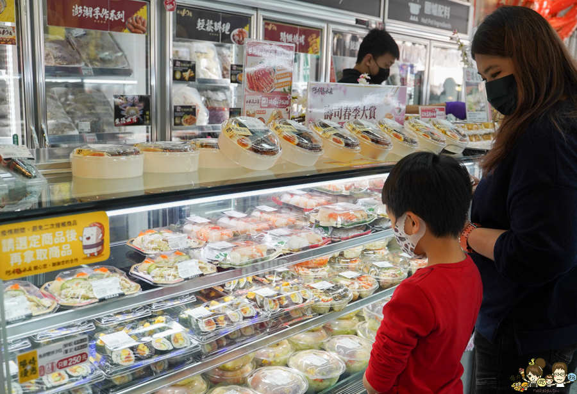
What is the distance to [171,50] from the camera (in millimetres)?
4137

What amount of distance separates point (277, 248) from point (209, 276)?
0.44 m

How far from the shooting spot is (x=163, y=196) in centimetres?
129

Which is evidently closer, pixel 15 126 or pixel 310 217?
pixel 310 217

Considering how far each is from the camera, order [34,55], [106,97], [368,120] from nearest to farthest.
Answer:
[368,120]
[34,55]
[106,97]

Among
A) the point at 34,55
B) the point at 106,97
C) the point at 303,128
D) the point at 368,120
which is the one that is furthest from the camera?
the point at 106,97

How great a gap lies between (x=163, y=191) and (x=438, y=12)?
6.13 meters

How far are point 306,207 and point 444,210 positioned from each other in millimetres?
1305

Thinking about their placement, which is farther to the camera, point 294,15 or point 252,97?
point 294,15

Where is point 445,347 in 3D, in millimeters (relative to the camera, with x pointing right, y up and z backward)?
(463, -445, -1393)

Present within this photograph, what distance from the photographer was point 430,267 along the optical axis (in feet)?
4.52

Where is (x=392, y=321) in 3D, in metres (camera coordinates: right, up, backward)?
(0.30, -0.35, -1.33)

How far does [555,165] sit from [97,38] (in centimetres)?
387

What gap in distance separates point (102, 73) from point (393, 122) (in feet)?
9.01

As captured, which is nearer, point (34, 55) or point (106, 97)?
point (34, 55)

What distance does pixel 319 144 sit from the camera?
1865 mm

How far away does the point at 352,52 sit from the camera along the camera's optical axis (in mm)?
5570

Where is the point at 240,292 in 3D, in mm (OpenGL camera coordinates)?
(-226, -445, -2201)

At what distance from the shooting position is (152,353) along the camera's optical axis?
1.71 m

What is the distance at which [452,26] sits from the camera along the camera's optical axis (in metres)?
6.72

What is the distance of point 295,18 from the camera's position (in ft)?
15.9

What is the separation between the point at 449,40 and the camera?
6.64m

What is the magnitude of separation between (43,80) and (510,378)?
3.54 metres
